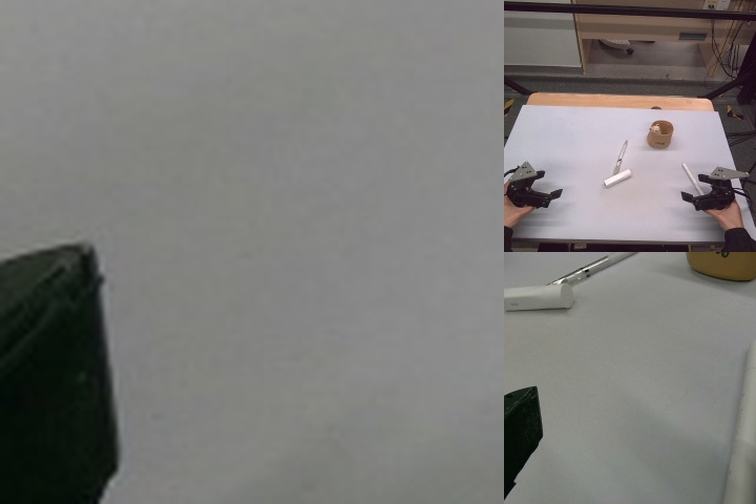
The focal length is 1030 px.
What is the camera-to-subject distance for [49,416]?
0.08 m

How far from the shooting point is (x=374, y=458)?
0.14 metres

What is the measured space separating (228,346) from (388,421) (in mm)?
25

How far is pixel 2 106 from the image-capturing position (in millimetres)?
174

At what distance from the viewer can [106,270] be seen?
0.509 ft

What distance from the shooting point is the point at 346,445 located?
5.41 inches

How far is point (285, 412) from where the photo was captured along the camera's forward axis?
0.14m

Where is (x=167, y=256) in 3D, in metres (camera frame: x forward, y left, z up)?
(0.156, 0.012, -0.001)

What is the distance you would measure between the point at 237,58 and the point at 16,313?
0.10 m

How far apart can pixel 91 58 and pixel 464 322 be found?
0.255 feet

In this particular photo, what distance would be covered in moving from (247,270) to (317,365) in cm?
1.9

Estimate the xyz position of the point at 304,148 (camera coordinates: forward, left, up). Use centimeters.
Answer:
(16.5, -0.9, 1.7)

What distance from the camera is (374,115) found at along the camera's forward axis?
168mm

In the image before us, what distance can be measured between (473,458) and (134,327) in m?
0.05

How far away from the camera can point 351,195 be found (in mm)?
159

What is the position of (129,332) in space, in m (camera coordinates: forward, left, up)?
(0.150, 0.016, -0.011)

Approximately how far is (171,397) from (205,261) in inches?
0.87

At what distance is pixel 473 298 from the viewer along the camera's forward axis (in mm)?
148
